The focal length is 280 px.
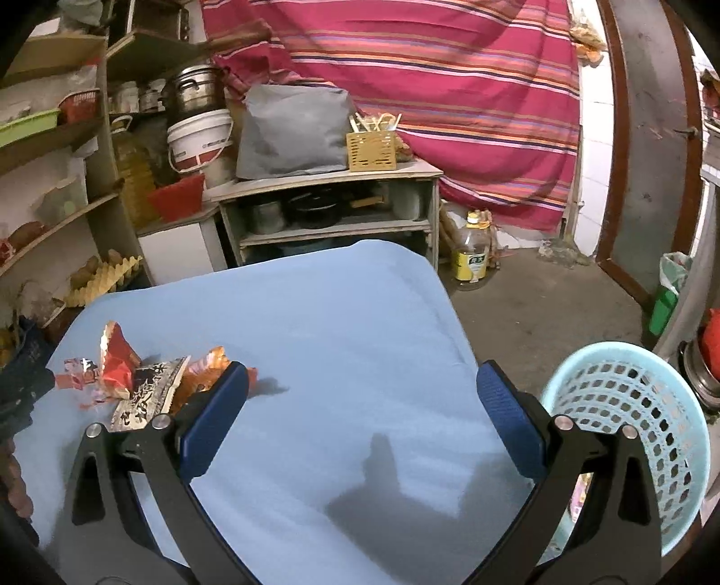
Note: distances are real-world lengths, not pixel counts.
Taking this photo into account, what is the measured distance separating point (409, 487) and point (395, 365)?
4.77 inches

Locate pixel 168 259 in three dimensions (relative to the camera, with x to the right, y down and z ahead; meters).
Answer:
(-0.695, -0.098, 0.835)

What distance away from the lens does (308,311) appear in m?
0.341

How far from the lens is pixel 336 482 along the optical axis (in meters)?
0.167

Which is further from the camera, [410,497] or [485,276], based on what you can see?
[485,276]

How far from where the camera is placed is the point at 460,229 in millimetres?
1151

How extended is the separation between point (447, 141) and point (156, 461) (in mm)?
1333

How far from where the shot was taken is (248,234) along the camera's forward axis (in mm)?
1002

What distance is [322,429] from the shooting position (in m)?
0.207

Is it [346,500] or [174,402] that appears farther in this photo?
[174,402]

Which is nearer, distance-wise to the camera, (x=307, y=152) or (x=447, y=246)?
(x=307, y=152)

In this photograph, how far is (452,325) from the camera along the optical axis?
32.4 centimetres

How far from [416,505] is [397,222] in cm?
89.6

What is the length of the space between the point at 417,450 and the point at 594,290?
1.479 meters

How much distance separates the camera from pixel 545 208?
1.257 metres

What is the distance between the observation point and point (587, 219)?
1.250 meters

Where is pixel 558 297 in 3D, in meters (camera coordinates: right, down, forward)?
(0.940, 0.051, 1.070)

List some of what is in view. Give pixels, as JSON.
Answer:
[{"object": "pale blue basket", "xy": [630, 405]}]
